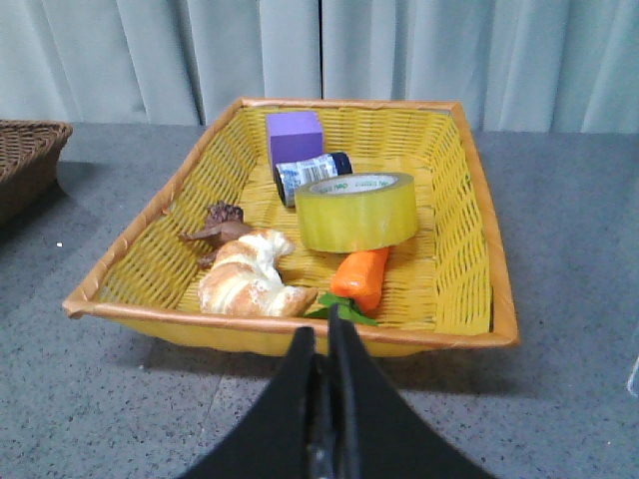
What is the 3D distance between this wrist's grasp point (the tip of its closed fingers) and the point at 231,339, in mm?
225

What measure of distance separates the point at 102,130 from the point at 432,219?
0.537 metres

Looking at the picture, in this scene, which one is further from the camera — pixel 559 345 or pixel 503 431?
pixel 559 345

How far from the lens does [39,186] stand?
22.35 inches

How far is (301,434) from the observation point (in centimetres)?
7.1

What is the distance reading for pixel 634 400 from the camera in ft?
1.097

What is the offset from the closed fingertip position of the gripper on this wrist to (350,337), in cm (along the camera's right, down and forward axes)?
(0.4, -0.9, -1.3)

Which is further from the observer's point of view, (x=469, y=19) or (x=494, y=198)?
(x=469, y=19)

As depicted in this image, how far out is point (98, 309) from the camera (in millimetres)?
316

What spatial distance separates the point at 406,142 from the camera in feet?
2.015

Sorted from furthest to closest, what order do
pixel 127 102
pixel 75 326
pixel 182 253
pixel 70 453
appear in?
pixel 127 102, pixel 182 253, pixel 75 326, pixel 70 453

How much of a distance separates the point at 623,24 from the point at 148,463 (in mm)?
714

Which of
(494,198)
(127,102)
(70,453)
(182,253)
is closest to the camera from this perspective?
(70,453)

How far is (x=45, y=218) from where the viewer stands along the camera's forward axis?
54.5cm

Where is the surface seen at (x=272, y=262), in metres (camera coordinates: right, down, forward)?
(-0.035, 0.028, 0.392)

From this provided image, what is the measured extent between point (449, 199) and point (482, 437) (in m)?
0.240

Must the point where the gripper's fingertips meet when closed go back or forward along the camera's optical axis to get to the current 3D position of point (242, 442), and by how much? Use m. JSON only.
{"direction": "back", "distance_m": 0.046}

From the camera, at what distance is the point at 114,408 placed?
33.6 cm

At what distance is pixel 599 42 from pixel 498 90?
134 millimetres

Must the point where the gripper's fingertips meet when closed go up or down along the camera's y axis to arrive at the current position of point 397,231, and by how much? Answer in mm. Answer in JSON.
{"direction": "up", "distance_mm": 29}

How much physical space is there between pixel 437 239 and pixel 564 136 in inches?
14.36

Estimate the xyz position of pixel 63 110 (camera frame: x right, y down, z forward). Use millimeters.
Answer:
(-411, -191, 805)

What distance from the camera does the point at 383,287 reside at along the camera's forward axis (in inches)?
16.51

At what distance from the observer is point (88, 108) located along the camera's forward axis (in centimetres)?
78.9

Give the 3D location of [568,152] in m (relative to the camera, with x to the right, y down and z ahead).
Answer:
(0.338, -0.102, 0.664)

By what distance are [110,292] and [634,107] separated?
71.2 cm

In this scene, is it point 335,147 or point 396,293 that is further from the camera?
point 335,147
